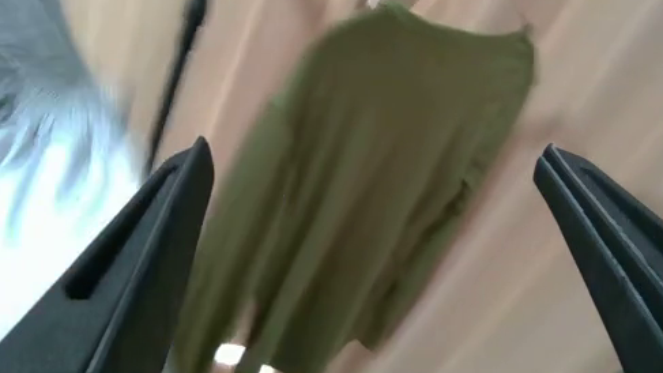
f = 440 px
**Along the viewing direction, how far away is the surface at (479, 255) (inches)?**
Its depth is about 30.1 inches.

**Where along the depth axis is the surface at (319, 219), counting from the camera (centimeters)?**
I'd say 51.0 centimeters.

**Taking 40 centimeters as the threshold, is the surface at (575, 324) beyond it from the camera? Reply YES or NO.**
YES

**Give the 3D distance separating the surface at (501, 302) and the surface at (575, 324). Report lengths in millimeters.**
120 millimeters or so.

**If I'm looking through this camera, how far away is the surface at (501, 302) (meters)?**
0.774 meters or so.

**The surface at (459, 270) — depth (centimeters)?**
I'd estimate 79.3 centimeters.

